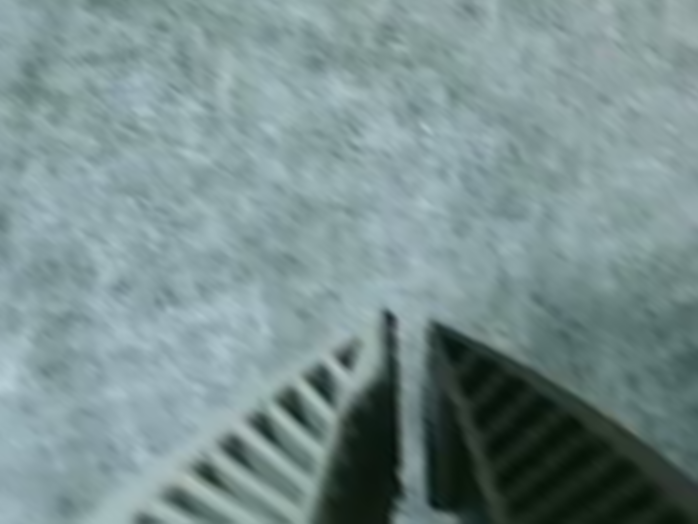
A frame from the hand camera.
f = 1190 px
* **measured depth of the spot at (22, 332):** 16.7 centimetres
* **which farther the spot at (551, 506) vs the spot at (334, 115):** the spot at (334, 115)
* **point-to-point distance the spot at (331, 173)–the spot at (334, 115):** 0.8 centimetres
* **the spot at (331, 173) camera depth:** 15.9 centimetres
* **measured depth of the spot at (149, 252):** 16.4 centimetres
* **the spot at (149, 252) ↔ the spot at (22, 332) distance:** 1.9 centimetres
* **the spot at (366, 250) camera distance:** 15.7 centimetres
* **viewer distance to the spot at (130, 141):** 16.5 centimetres
